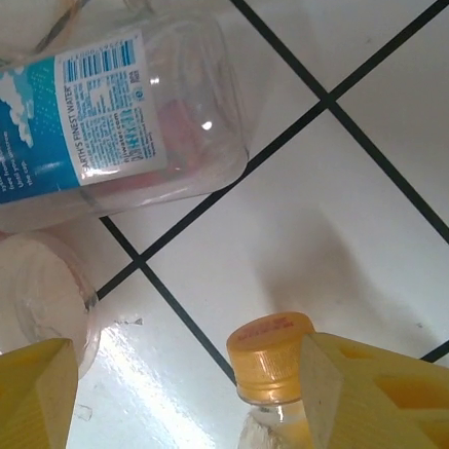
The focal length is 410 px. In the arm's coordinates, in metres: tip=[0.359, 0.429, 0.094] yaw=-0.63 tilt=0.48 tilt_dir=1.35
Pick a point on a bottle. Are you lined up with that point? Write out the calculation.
Bottle: at (116, 124)
Going straight down, the gripper lands at: (221, 285)
Gap right in the image ~ -0.023 m
Gap up in the image ~ 0.057 m
Image right, in the arm's axes = (cos(yaw), sin(yaw)) = (cos(-0.63), sin(-0.63)) = (0.808, -0.589)
Image up, in the arm's axes = (-sin(yaw), cos(yaw)) = (0.589, 0.808)
Move = gap right * image right + gap up * image up = -0.023 * (0.808, -0.589) + 0.057 * (0.589, 0.808) = (0.015, 0.060) m
Goal = tip + move = (0.359, 0.429) + (0.015, 0.060) = (0.374, 0.489) m
Distance to move = sqrt(0.015**2 + 0.060**2) = 0.062 m
Lined up (within 0.02 m)? 0.062 >= 0.02, so no
